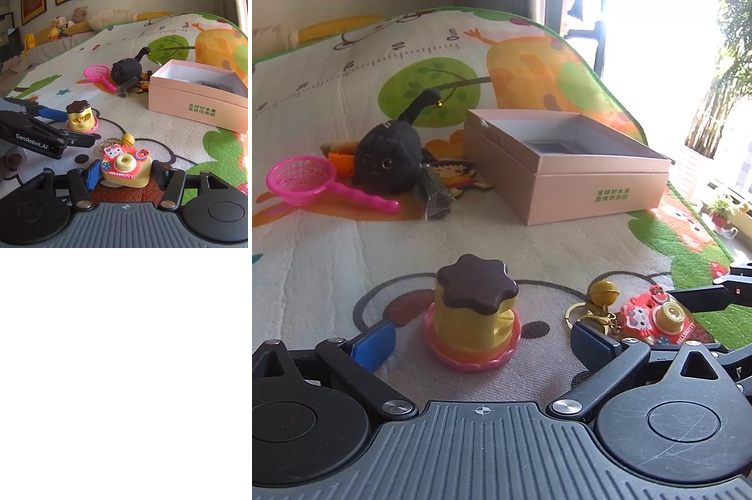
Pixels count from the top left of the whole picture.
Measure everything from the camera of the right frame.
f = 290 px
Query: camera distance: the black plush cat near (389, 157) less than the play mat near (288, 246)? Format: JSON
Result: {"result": false}
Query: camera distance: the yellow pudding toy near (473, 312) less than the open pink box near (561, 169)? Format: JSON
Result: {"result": true}
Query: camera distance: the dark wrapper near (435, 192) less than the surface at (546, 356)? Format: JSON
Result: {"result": false}
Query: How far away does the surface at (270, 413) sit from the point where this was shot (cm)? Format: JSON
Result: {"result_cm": 4.1}
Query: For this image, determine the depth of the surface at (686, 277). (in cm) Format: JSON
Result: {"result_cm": 23.4}
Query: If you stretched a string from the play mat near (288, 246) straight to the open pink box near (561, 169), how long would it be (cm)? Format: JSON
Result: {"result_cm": 25.2}
